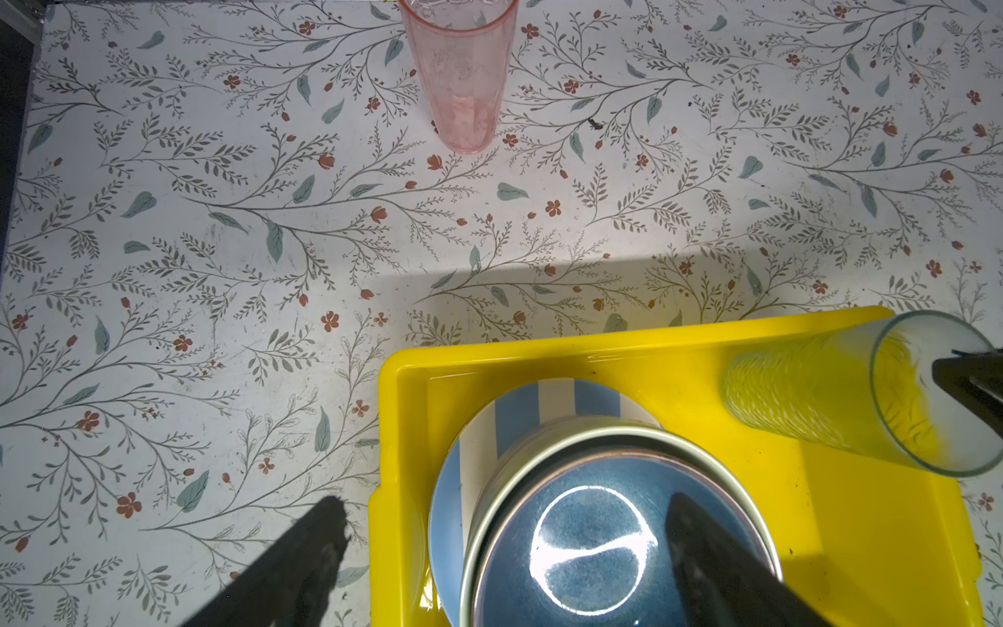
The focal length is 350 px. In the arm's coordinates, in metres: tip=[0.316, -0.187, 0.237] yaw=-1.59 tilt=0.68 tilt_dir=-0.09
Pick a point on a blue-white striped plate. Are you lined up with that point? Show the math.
Blue-white striped plate: pixel (551, 399)
Going straight down, the gripper lands at: (485, 438)
Gap right in the image ≈ 0.052 m
Gap up in the image ≈ 0.026 m
Image right, in the arm's axes = (cos(yaw), sin(yaw)) = (cos(-1.59), sin(-1.59)) = (-0.019, -1.000)
Image up, in the arm's axes = (-sin(yaw), cos(yaw)) = (1.000, -0.019)
Move = gap right · image right + gap up · image up = 0.052 · (-0.019, -1.000) + 0.026 · (1.000, -0.019) = (0.025, -0.052) m
Goal = tip + move = (0.316, -0.187) + (0.025, -0.052) = (0.341, -0.239) m
Distance to move = √(0.025² + (-0.052)²) = 0.058 m
Lined up (within 0.02 m)? 0.058 ≥ 0.02, so no
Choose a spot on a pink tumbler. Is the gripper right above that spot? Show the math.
Pink tumbler: pixel (461, 33)
Going straight down, the gripper lands at: (485, 438)
Gap right in the image ≈ -0.019 m
Gap up in the image ≈ 0.237 m
Image right, in the arm's axes = (cos(yaw), sin(yaw)) = (cos(-1.59), sin(-1.59)) = (-0.019, -1.000)
Image up, in the arm's axes = (-sin(yaw), cos(yaw)) = (1.000, -0.019)
Move = gap right · image right + gap up · image up = -0.019 · (-0.019, -1.000) + 0.237 · (1.000, -0.019) = (0.237, 0.014) m
Goal = tip + move = (0.316, -0.187) + (0.237, 0.014) = (0.553, -0.173) m
Distance to move = √(0.237² + 0.014²) = 0.237 m
Lined up (within 0.02 m)? 0.237 ≥ 0.02, so no
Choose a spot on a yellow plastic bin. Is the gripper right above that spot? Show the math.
Yellow plastic bin: pixel (869, 521)
Going straight down, the gripper lands at: (485, 438)
Gap right in the image ≈ 0.294 m
Gap up in the image ≈ -0.060 m
Image right, in the arm's axes = (cos(yaw), sin(yaw)) = (cos(-1.59), sin(-1.59)) = (-0.019, -1.000)
Image up, in the arm's axes = (-sin(yaw), cos(yaw)) = (1.000, -0.019)
Move = gap right · image right + gap up · image up = 0.294 · (-0.019, -1.000) + (-0.060) · (1.000, -0.019) = (-0.066, -0.293) m
Goal = tip + move = (0.316, -0.187) + (-0.066, -0.293) = (0.250, -0.480) m
Distance to move = √((-0.066)² + (-0.293)²) = 0.300 m
Lined up (within 0.02 m)? 0.300 ≥ 0.02, so no
